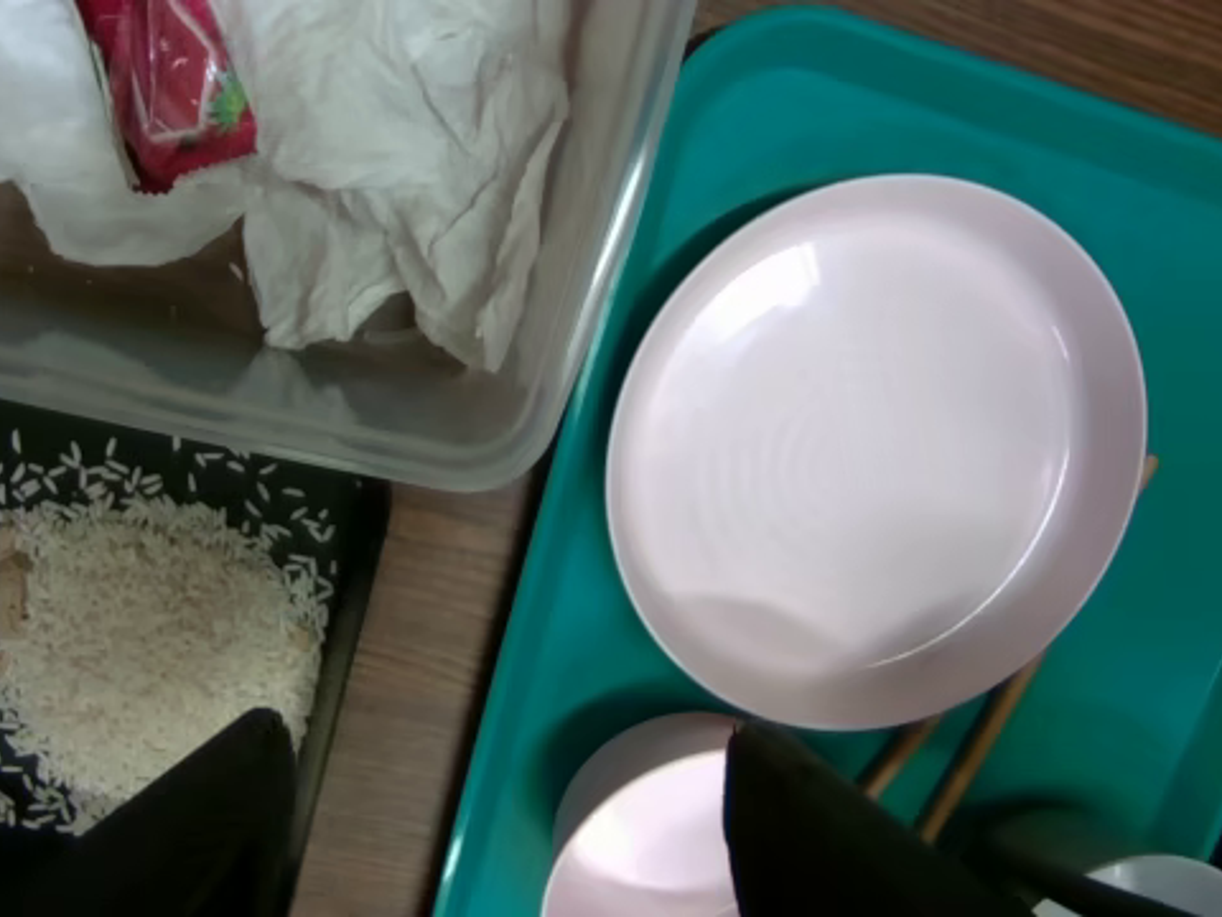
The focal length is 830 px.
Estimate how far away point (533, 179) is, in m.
0.217
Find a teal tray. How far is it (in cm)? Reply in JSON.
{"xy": [826, 100], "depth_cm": 26.5}
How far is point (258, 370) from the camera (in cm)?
22.1
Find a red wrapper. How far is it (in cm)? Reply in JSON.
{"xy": [187, 123], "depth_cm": 21.7}
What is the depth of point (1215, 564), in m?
0.317
